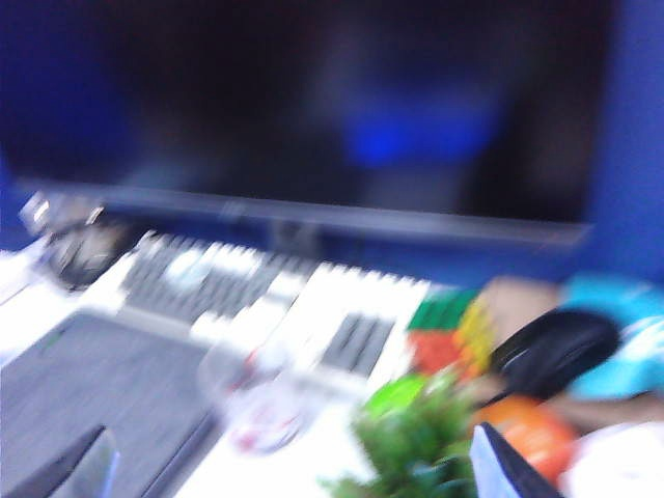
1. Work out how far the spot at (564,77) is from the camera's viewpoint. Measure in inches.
Roughly 11.4 in.
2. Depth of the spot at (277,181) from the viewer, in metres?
0.417 m from the camera.
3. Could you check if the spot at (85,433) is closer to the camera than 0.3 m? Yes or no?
no
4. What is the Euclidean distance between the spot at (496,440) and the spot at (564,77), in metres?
About 0.267 m, straight-line.
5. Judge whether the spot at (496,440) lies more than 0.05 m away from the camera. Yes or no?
yes
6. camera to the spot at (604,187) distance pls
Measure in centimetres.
43.3 cm or so.
